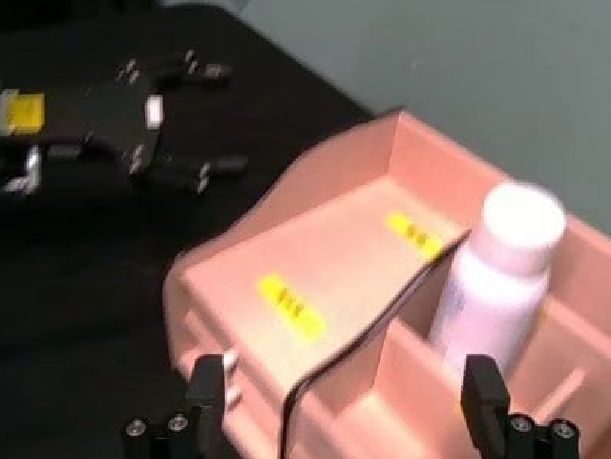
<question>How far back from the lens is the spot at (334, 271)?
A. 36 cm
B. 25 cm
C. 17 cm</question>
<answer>A</answer>
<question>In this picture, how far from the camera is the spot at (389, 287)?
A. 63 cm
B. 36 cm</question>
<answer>B</answer>
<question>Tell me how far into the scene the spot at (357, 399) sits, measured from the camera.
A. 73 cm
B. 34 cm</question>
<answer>B</answer>
